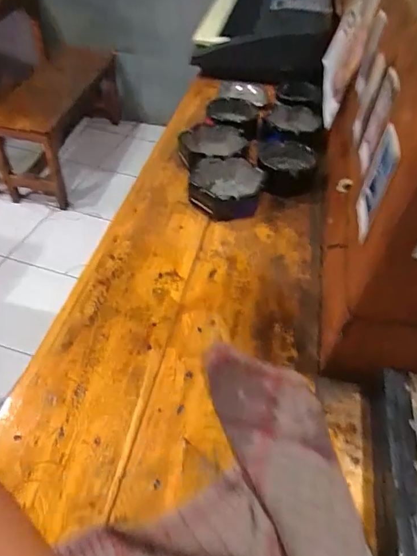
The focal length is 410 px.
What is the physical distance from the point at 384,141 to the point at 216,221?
0.306 metres

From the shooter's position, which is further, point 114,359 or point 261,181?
point 261,181

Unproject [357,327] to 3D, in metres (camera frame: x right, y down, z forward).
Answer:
(0.143, 0.048, 0.385)

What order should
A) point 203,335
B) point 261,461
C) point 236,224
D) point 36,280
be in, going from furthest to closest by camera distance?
point 36,280, point 236,224, point 203,335, point 261,461

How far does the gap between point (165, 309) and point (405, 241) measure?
291 mm

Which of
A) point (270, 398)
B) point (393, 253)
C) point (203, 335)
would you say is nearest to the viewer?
point (393, 253)

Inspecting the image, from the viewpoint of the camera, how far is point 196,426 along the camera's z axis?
15.84 inches

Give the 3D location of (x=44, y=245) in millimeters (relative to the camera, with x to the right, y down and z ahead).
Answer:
(-754, -149, 1921)

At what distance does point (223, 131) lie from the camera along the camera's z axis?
76.1cm

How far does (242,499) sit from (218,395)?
10.4cm

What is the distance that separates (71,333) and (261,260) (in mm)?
267

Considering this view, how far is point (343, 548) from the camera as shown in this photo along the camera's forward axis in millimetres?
308

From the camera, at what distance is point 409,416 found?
1.225 feet

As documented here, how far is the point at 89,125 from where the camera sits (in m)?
2.673

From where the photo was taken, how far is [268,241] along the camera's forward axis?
0.606 metres

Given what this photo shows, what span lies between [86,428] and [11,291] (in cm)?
149.0

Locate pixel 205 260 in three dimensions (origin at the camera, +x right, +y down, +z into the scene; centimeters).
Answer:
(-0.4, -2.4, 57.7)

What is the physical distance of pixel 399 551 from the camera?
0.296 meters

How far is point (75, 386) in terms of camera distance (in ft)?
1.405

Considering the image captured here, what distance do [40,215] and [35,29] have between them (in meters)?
1.035

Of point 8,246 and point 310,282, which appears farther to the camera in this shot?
point 8,246

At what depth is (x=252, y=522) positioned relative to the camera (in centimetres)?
32.8

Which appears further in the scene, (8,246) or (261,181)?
(8,246)
